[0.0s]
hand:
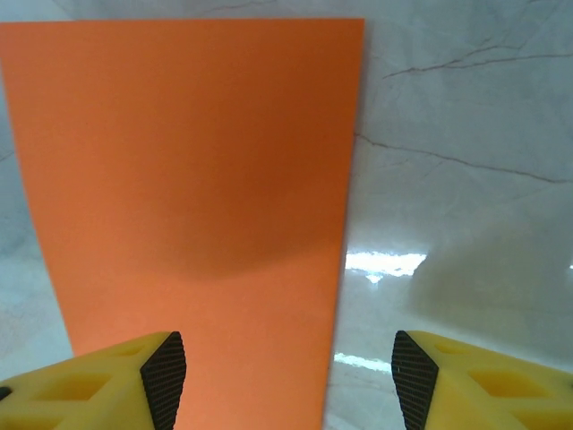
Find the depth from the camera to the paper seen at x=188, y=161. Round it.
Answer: 4 inches
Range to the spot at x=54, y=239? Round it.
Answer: 6 inches
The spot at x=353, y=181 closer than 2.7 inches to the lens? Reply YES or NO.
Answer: NO
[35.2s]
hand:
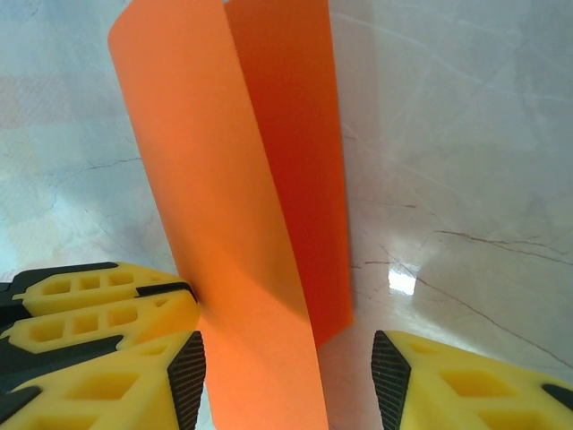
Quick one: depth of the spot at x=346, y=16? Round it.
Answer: 3 inches
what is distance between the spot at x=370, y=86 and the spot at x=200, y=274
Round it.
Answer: 4 inches
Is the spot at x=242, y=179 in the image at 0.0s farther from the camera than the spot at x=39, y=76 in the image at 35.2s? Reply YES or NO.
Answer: NO
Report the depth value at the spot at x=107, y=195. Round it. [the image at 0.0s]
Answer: 5 inches
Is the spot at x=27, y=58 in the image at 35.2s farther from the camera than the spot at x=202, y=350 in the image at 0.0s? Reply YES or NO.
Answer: YES
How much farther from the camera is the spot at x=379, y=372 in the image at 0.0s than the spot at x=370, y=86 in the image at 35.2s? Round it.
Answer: 1 inch
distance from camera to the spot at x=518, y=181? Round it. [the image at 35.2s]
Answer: 3 inches
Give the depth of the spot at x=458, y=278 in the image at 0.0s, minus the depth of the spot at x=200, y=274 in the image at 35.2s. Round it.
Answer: -2 inches
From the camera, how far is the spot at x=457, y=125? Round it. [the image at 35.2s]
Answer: 3 inches
